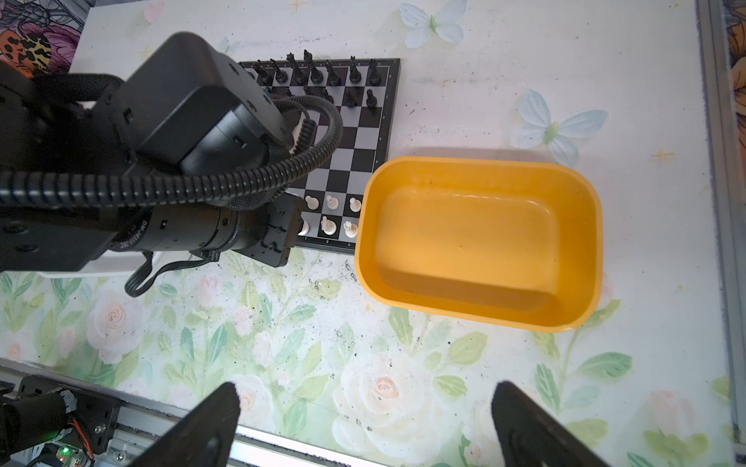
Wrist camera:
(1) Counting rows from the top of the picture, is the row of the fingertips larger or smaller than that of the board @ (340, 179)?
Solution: The row number is larger for the fingertips.
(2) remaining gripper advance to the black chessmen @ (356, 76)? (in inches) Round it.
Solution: 16 inches along the approach axis.
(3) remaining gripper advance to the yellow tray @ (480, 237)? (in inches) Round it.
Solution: 10 inches along the approach axis.
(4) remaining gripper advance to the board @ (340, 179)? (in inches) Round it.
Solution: 12 inches along the approach axis.
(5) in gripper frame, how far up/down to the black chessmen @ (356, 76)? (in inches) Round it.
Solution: Shift 5 inches up.
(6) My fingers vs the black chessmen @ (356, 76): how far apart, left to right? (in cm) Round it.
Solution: Estimate: 1 centimeter left.
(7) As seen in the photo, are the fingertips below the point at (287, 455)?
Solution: No.
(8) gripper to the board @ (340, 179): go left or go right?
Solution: From what I can see, left.
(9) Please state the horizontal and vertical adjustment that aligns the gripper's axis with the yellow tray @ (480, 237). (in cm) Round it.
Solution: You'd move 15 centimeters right and 6 centimeters down.
